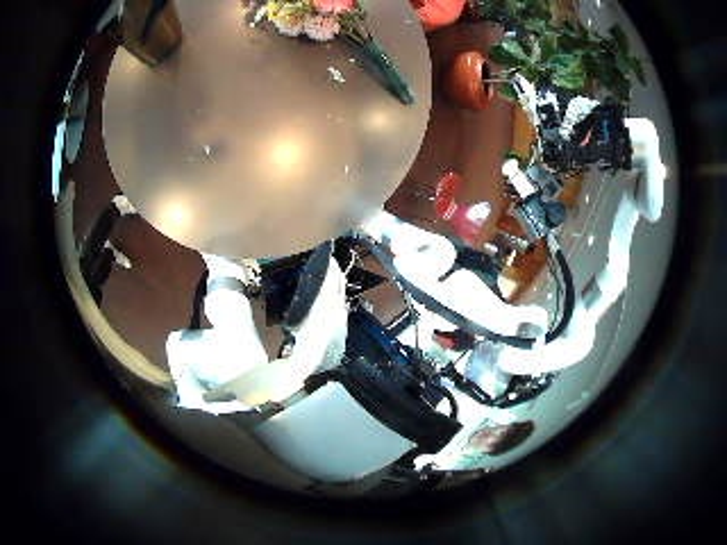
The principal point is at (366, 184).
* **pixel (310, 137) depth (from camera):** 34.5 cm
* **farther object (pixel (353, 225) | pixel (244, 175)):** Pixel (353, 225)
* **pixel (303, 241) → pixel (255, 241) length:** 11.4 cm
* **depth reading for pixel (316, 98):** 33.0 cm
